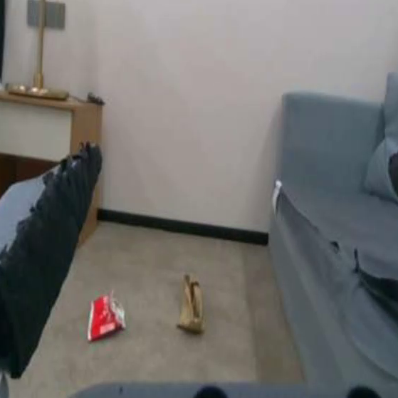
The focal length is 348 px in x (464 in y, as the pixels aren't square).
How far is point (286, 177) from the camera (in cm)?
155.0
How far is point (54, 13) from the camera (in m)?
1.64
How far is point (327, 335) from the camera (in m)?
0.67
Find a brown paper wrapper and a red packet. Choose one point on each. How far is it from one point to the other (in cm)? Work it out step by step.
Brown paper wrapper: at (190, 305), depth ≈ 108.2 cm
Red packet: at (105, 318), depth ≈ 98.8 cm
Difference in the image plane ≈ 23.5 cm
Depth difference = 108.2 − 98.8 = 9.4 cm
Straight-line distance = √(difference in the image plane² + depth difference²) = √(23.5² + 9.4²) = 25.3 cm
